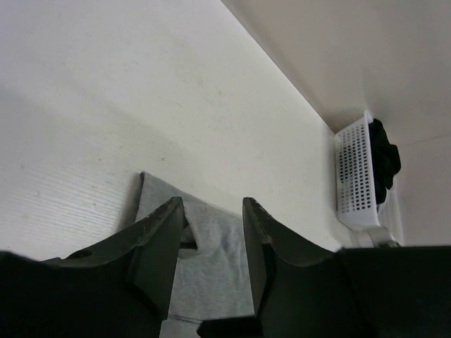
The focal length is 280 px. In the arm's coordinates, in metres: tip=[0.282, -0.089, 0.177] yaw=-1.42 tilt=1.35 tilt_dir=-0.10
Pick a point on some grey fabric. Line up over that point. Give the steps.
Grey fabric: at (212, 284)
Going straight down, the gripper lands at: (83, 232)
Error right in the image ≈ 0.155 m
Error up in the image ≈ -0.048 m
Image right, in the arm's axes = (cos(yaw), sin(yaw)) = (cos(-1.42), sin(-1.42)) = (0.150, -0.989)
Image up, in the arm's axes = (-sin(yaw), cos(yaw)) = (0.989, 0.150)
Move = error right × image right + error up × image up = 0.155 × (0.150, -0.989) + (-0.048) × (0.989, 0.150) = (-0.024, -0.160) m
Goal = tip + move = (0.282, -0.089) + (-0.024, -0.160) = (0.258, -0.249) m
Distance to move = √((-0.024)² + (-0.160)²) = 0.162 m
Lined up to begin with (within 0.02 m)? 0.162 ≥ 0.02, so no
